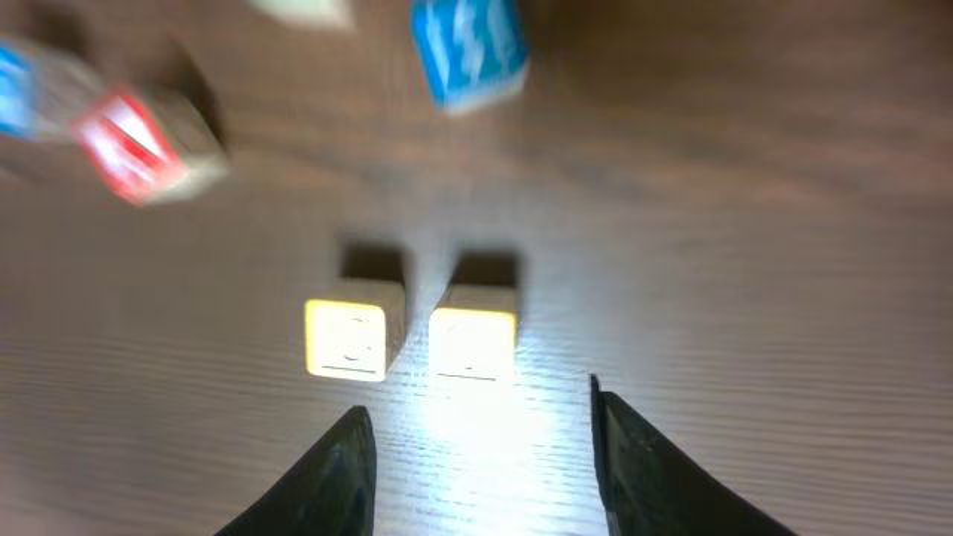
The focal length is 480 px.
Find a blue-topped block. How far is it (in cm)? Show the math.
Position in the image: (468, 32)
Opposite edges: (424, 61), (523, 34)
Size in pixels = √((523 - 424)² + (61 - 34)²) = 103 px
Physical size ≈ 3.2 cm
Depth = focal length · physical size / size in pixels = 480 · 3.2 / 103 = 14.9 cm
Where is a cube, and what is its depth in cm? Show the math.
Position in the image: (474, 319)
Opposite edges: (429, 332), (515, 335)
Size in pixels = √((515 - 429)² + (335 - 332)²) = 86 px
Physical size ≈ 3.1 cm
Depth = focal length · physical size / size in pixels = 480 · 3.1 / 86 = 17.3 cm
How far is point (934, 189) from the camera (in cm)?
17.0
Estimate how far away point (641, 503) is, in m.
0.071
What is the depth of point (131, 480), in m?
0.248
